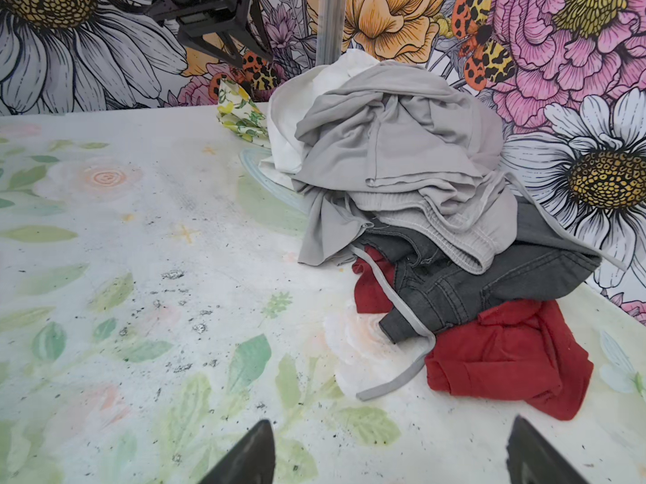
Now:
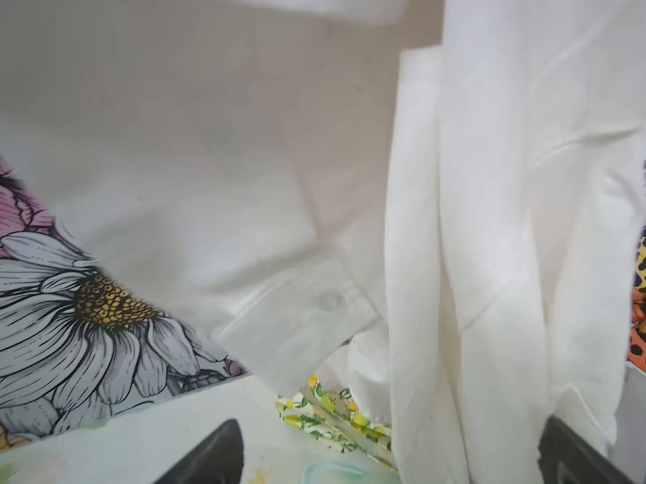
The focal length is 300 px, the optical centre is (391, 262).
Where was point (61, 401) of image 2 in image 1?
[10, 99]
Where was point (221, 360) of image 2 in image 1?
[155, 98]
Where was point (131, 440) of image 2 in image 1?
[94, 125]
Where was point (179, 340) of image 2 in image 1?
[108, 63]
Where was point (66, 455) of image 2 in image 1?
[40, 125]
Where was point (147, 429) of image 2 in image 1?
[105, 121]
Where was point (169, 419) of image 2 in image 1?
[122, 119]
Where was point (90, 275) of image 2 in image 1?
out of view
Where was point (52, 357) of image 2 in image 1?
out of view
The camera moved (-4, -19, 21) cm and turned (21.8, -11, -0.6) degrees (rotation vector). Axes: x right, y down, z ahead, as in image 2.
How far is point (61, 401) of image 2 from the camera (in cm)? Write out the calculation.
Same point in image 1: (10, 99)
Lens distortion: small, but non-square pixels can throw off triangulation
Depth by eye ≈ 36.8 cm
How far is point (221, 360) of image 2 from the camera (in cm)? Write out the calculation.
Same point in image 1: (155, 98)
Lens distortion: small, but non-square pixels can throw off triangulation
Depth by eye ≈ 47.0 cm
